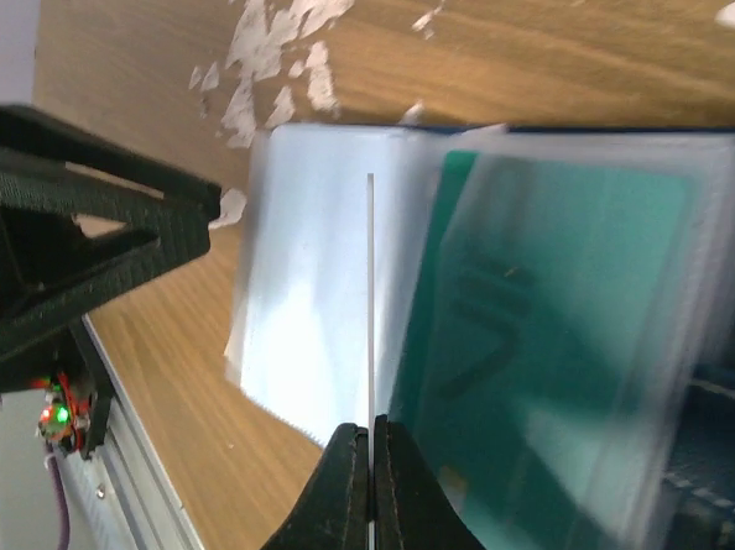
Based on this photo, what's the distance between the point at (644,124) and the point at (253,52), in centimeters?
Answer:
Approximately 15.6 cm.
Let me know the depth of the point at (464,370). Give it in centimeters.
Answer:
Approximately 10.6 cm.
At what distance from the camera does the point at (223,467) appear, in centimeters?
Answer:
Approximately 21.6 cm.
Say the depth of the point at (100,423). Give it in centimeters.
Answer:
Approximately 33.1 cm.
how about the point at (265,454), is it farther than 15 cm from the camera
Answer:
Yes.
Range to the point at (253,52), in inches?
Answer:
Approximately 7.8 in.
